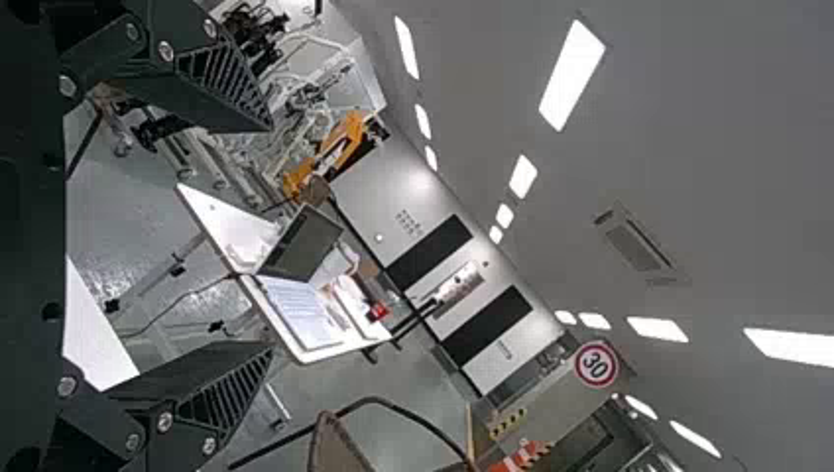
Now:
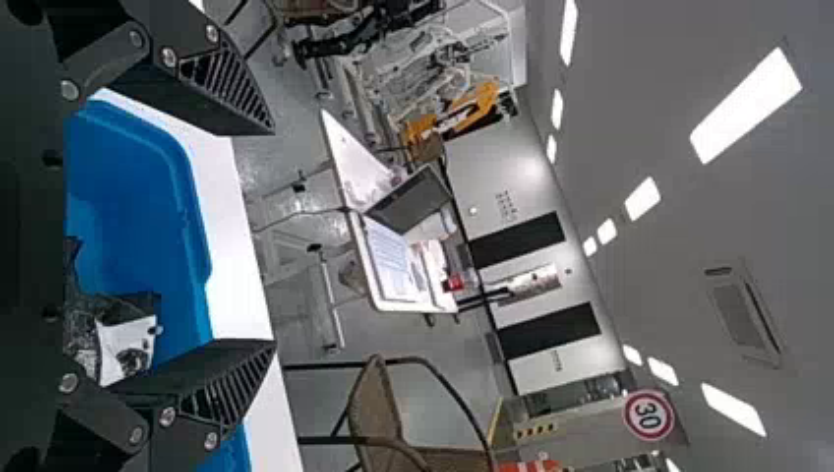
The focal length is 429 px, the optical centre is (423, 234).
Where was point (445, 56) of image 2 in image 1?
[299, 100]
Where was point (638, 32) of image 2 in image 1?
[465, 34]
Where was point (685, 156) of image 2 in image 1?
[541, 128]
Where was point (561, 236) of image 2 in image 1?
[468, 235]
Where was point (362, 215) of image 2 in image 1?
[256, 275]
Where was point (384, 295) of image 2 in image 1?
[306, 347]
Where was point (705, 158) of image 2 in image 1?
[558, 125]
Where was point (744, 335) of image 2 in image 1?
[642, 263]
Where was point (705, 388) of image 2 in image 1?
[631, 321]
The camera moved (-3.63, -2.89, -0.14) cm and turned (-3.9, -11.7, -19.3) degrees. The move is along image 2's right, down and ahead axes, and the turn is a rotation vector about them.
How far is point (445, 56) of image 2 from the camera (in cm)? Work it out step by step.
Same point in image 1: (299, 100)
Lens distortion: small
Corrected for the turn = (299, 100) rotated by (3.9, 11.7, 19.3) degrees = (442, 52)
Shift in y = 52 - 56 = -4 px, too small to triangulate
Depth: about 429.5 cm
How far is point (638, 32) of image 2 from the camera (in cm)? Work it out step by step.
Same point in image 1: (465, 34)
Lens distortion: small
Corrected for the turn = (465, 34) rotated by (3.9, 11.7, 19.3) degrees = (635, 28)
Shift in y = 28 - 32 = -4 px, too small to triangulate
Depth: about 368.1 cm
